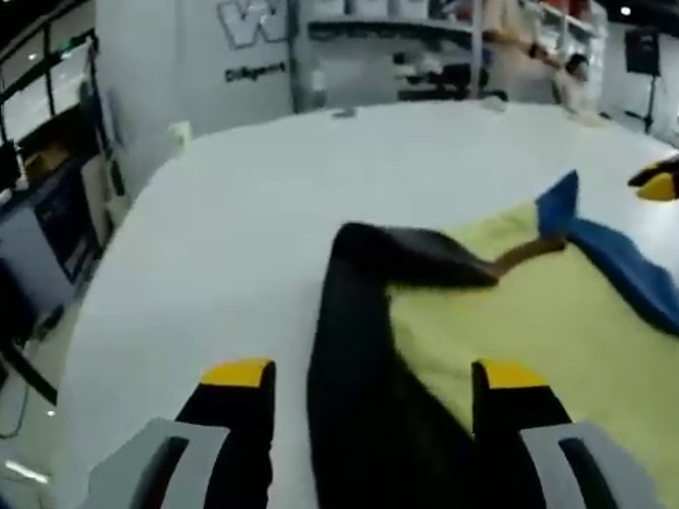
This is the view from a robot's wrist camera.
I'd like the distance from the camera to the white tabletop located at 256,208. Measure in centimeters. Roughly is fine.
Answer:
39 cm or so.
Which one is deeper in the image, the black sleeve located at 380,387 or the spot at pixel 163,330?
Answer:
The spot at pixel 163,330, I'd say.
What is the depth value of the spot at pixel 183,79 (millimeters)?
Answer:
Approximately 1894 mm.
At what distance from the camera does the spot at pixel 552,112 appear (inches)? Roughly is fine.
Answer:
Approximately 41 in.
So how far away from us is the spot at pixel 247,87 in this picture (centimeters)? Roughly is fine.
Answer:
It's about 217 cm away.
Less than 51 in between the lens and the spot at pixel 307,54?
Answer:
nope
